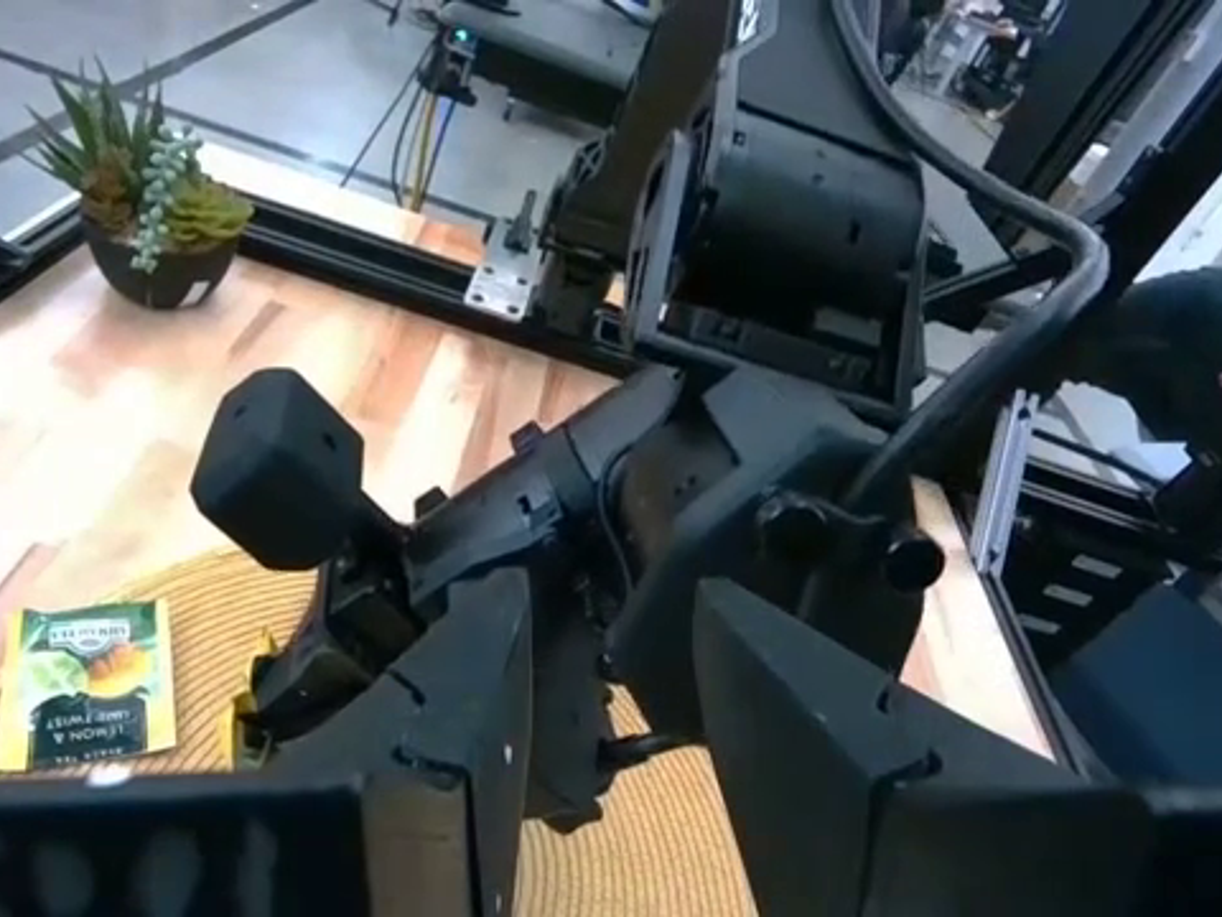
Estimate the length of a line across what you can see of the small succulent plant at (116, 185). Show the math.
Physical span ≈ 8.1 cm
Opposite edges: (84, 217), (174, 130)
Span in pixels = √((174 - 84)² + (217 - 130)²) = 125 px
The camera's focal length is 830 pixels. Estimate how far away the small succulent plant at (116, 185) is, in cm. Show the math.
Depth = focal length × physical span / span in pixels = 830 × 8.1 / 125 = 53.8 cm
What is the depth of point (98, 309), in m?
0.56
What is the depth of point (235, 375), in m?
0.55
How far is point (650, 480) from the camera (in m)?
0.20
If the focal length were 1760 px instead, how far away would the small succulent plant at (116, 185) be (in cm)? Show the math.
Depth = focal length × physical span / span in pixels = 1760 × 8.1 / 125 = 114.0 cm
